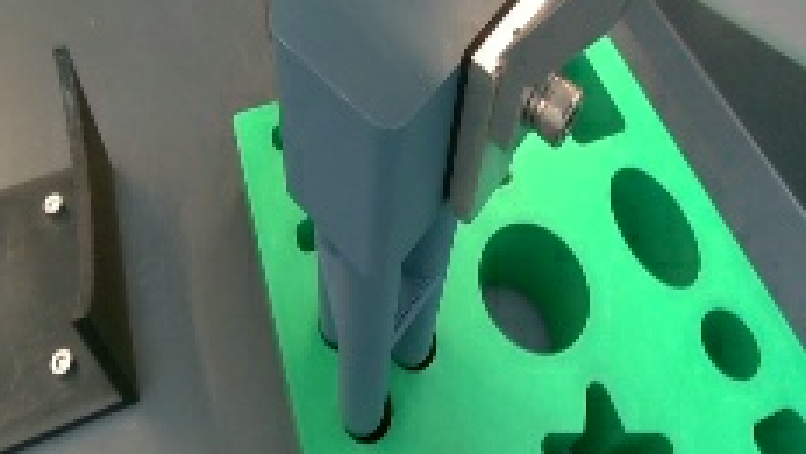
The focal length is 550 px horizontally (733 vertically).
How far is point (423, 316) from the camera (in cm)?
20.9
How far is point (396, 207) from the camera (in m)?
0.122
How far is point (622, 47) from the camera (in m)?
0.397
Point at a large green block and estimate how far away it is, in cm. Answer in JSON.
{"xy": [668, 368], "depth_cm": 23.8}
